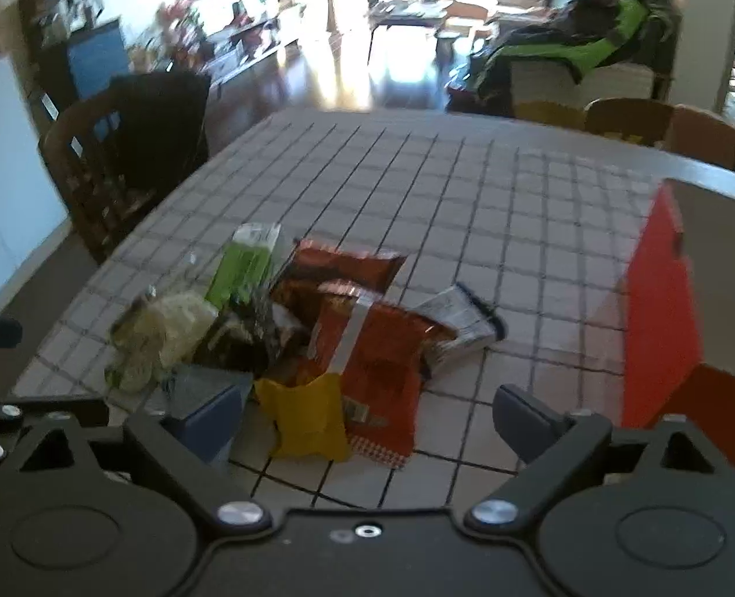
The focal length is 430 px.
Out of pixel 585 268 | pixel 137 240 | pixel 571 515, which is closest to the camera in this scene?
pixel 571 515

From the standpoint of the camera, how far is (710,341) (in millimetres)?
294

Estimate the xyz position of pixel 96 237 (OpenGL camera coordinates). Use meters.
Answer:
(-0.717, 0.156, -0.977)

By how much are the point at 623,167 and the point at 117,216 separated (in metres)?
1.21

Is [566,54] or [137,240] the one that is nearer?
[137,240]

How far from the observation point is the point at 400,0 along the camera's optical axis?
10.200ft

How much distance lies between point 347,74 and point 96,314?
11.183 ft

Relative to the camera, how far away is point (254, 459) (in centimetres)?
26.7

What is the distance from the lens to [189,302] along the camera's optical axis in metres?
0.32

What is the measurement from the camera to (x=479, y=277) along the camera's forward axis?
0.37 m

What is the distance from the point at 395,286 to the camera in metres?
0.37

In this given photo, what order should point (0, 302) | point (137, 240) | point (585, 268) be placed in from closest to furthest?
point (585, 268) → point (137, 240) → point (0, 302)

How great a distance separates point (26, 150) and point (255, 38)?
7.948 ft

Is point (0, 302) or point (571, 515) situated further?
point (0, 302)

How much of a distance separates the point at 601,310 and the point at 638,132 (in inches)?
22.96

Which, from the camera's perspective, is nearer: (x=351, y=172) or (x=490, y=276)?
(x=490, y=276)

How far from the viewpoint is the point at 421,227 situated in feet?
1.40

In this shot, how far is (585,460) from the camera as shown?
6.8 cm

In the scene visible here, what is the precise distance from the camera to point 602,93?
1.55 metres

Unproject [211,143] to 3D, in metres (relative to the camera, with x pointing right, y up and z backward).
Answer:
(-0.980, 0.962, -2.460)

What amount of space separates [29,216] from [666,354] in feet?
7.41

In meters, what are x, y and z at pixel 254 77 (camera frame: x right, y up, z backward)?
(-1.005, 1.942, -3.370)

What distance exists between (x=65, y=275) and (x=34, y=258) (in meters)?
0.27
